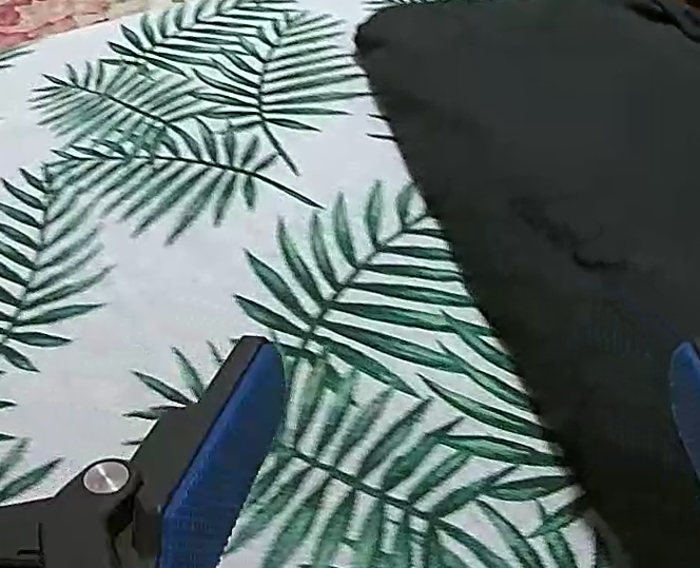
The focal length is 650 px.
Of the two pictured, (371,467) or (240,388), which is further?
(371,467)

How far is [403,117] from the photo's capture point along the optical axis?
11.08 inches

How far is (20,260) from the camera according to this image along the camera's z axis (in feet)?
0.728

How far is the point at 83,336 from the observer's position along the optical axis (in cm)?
20.2

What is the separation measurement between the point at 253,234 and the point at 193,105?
0.092 metres

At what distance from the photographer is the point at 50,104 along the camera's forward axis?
11.46 inches

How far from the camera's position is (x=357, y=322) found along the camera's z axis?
20.9cm

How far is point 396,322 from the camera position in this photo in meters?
0.208

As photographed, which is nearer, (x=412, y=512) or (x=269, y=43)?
(x=412, y=512)

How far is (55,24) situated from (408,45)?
0.843 m

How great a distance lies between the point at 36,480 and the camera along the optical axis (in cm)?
16.7

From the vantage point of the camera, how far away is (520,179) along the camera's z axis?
0.810 feet

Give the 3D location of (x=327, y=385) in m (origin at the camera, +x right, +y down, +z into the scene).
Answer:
(-0.007, 0.030, 0.193)

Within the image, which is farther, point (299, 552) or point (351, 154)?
point (351, 154)

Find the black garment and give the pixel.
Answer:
[661, 161]

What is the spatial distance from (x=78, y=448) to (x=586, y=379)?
0.149 m

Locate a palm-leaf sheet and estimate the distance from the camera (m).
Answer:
(91, 257), 0.225 m

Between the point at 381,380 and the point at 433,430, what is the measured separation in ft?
0.073

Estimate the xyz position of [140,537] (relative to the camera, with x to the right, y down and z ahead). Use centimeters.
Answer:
(-2.7, 3.2, 7.5)
